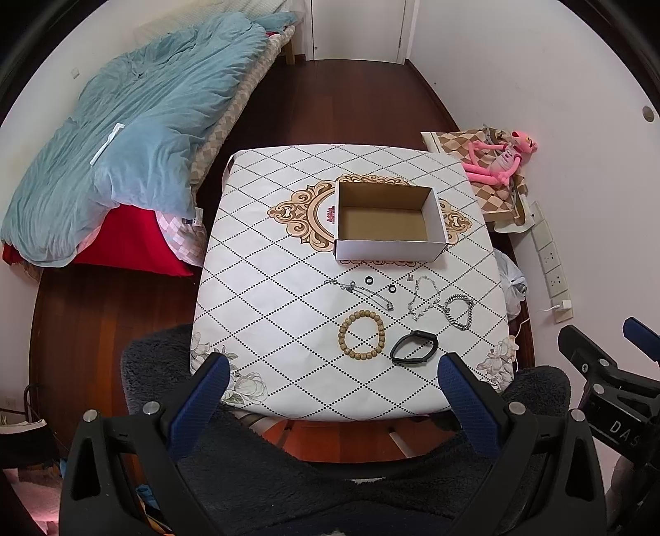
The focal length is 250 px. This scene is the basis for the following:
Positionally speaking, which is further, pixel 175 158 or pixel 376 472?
pixel 175 158

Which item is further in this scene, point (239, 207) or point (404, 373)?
point (239, 207)

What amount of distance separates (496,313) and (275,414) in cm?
42.5

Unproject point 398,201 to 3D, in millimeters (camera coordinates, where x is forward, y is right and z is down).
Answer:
(460, 127, -152)

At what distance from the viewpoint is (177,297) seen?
0.903 meters

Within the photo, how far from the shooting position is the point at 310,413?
0.346 meters

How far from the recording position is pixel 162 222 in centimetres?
50.8

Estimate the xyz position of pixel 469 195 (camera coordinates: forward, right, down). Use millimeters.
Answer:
(505, 320, -198)

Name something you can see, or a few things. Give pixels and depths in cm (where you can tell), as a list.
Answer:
- black band (413, 347)
- silver chain bracelet (459, 312)
- blue duvet (124, 136)
- wooden bead bracelet (362, 337)
- empty white cardboard box (390, 223): 46.8 cm
- patterned table (264, 313): 40.4 cm

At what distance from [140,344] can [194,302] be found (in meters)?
0.618

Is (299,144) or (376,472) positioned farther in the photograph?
(299,144)

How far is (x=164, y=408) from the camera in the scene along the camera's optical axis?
64 mm

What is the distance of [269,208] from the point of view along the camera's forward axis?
19.00 inches

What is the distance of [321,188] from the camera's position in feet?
1.648

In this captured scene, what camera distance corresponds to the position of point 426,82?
144.1cm

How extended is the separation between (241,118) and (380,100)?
938mm

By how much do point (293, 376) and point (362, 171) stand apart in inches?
17.18

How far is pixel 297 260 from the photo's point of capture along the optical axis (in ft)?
1.445
